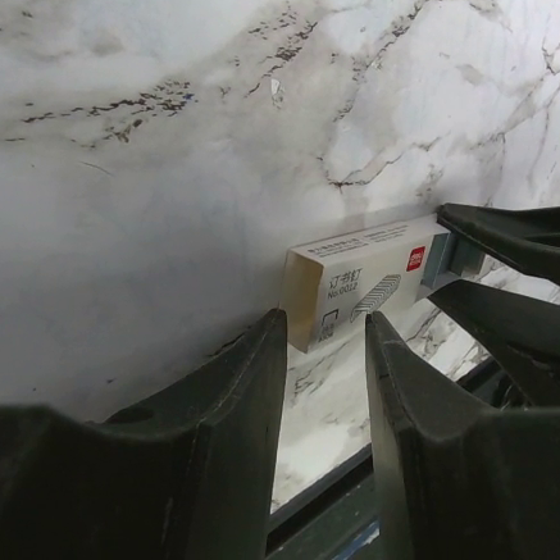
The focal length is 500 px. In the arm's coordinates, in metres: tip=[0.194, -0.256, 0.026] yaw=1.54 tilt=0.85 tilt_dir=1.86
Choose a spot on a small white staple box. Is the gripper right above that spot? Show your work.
Small white staple box: pixel (345, 277)
Where the gripper would land: (325, 321)
Offset right in the image: about 0.008 m
Offset up in the image: about 0.013 m
Image right, in the arm's axes = (cos(yaw), sin(yaw)) = (cos(1.54), sin(1.54)) = (0.031, 1.000)
Image up, in the arm's axes = (-sin(yaw), cos(yaw)) = (-1.000, 0.031)
Move = offset right * image right + offset up * image up = 0.008 * (0.031, 1.000) + 0.013 * (-1.000, 0.031) = (-0.013, 0.008) m
New position = tip + move = (0.194, -0.256) + (-0.013, 0.008) = (0.181, -0.248) m
Distance to move = sqrt((-0.013)^2 + 0.008^2) = 0.015 m
Lined up (within 0.02 m)? 0.015 < 0.02, so yes
